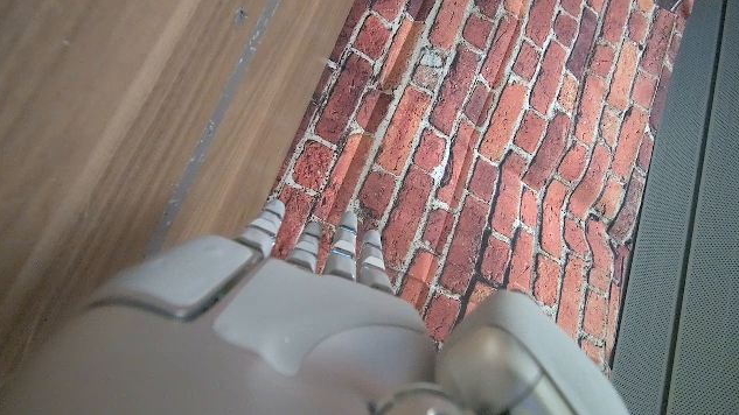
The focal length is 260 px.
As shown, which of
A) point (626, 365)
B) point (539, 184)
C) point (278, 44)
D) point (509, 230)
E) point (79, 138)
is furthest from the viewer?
point (626, 365)

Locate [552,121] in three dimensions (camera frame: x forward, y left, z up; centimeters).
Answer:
(61.2, -43.2, 18.6)

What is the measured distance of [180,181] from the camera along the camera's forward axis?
209mm

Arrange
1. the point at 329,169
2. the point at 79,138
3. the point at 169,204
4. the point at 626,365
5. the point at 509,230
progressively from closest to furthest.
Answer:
the point at 79,138, the point at 169,204, the point at 329,169, the point at 509,230, the point at 626,365

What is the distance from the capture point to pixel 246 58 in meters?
0.24

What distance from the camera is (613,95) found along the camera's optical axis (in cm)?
66.6

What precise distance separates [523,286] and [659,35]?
2.531 feet

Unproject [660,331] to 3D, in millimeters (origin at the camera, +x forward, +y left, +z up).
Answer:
(947, -1097, -434)

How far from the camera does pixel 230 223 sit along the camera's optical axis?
0.34 m

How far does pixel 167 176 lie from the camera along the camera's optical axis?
192 millimetres

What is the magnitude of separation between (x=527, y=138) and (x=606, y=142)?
0.759 ft

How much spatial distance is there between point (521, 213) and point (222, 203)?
1.888 feet

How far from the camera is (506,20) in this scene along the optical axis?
62.1cm

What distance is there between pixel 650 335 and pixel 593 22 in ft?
3.49

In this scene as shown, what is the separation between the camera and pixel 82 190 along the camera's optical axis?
0.13 m

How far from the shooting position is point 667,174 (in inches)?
48.13

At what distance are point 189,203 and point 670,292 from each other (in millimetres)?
1573

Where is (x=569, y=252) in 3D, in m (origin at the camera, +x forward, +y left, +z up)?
(0.580, -0.454, -0.095)

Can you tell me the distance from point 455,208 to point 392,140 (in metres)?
0.18

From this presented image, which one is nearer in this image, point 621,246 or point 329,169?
point 329,169

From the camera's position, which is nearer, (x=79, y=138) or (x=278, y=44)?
(x=79, y=138)

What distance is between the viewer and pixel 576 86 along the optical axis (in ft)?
2.11

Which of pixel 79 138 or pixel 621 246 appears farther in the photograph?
pixel 621 246
